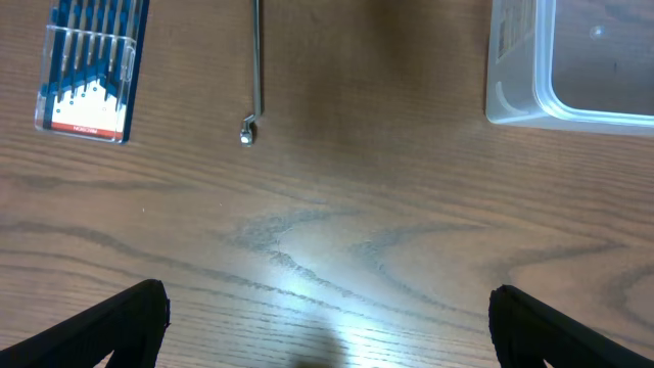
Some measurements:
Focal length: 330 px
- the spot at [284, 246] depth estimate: 279 millimeters
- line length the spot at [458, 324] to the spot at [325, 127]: 198 millimeters
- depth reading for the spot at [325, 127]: 276 millimeters
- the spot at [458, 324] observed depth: 276 millimeters
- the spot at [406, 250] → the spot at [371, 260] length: 30 millimeters
